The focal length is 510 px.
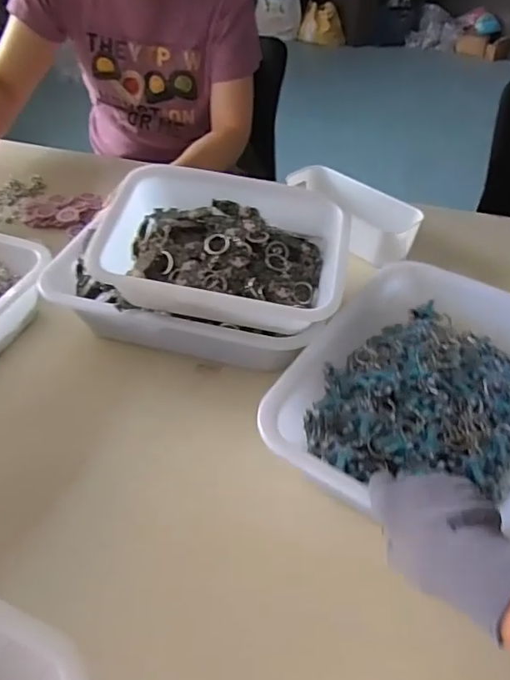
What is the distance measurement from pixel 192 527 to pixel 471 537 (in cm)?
28.3

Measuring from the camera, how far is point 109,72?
1.009 metres

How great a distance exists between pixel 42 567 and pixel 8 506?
0.221 ft

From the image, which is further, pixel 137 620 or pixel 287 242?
pixel 287 242

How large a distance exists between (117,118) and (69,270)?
59.5 cm

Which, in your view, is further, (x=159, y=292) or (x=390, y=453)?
(x=159, y=292)

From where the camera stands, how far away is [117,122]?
43.23 inches

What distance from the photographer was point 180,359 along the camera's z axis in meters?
0.619

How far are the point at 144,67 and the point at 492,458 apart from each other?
3.031 ft

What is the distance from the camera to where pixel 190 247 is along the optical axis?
0.565 m

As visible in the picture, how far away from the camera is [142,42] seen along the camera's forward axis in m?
0.972

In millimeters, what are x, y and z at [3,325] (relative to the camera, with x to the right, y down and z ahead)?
(-284, -16, 596)

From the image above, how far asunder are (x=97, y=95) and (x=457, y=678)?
1.136 metres

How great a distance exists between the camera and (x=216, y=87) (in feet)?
3.305

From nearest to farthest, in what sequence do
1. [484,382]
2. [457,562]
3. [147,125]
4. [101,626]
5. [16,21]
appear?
[457,562], [101,626], [484,382], [16,21], [147,125]

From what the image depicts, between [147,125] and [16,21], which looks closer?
[16,21]

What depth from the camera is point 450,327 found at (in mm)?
625

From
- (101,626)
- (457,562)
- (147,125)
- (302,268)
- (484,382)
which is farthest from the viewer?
(147,125)

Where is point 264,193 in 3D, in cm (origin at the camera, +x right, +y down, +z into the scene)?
(1.2, -16.8, 59.8)

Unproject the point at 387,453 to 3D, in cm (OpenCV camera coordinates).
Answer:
(12.6, 10.8, 47.4)

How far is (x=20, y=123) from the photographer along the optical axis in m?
1.546

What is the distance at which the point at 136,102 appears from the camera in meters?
1.042

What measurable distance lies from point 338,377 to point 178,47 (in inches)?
29.95
